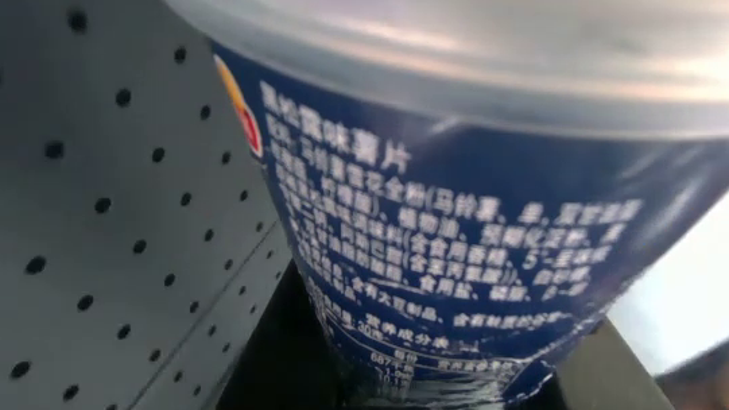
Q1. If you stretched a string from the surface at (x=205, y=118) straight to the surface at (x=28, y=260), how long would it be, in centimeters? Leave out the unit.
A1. 7.5

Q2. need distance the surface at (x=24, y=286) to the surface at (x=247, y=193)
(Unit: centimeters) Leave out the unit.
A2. 9.9

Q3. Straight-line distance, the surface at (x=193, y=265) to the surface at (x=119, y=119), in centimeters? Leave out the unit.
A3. 7.7

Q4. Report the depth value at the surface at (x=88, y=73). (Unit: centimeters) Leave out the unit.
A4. 12.6

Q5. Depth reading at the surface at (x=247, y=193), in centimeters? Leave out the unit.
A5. 21.5

